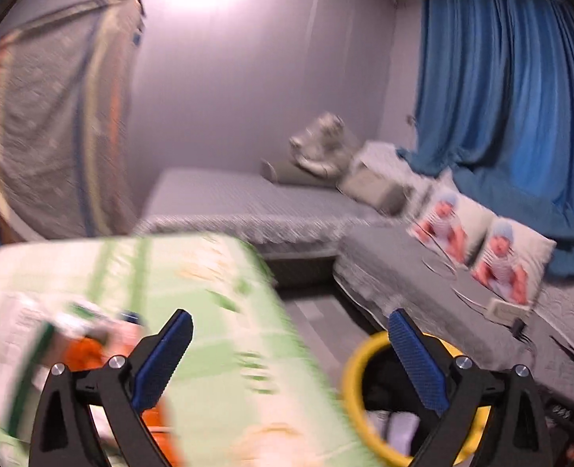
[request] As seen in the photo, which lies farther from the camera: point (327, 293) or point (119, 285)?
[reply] point (327, 293)
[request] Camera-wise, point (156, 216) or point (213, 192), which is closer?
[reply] point (156, 216)
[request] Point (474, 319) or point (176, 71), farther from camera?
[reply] point (176, 71)
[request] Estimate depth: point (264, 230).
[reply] 1032 millimetres
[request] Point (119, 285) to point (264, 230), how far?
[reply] 737 millimetres
